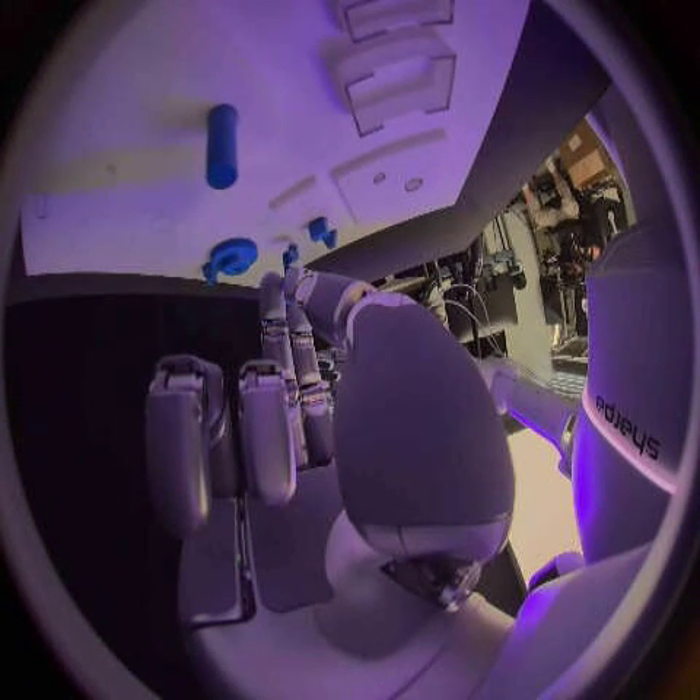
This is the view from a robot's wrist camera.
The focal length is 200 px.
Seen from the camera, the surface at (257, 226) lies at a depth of 195 millimetres.
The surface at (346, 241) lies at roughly 308 millimetres from the camera.
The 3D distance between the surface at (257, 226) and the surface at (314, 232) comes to 66 millimetres.
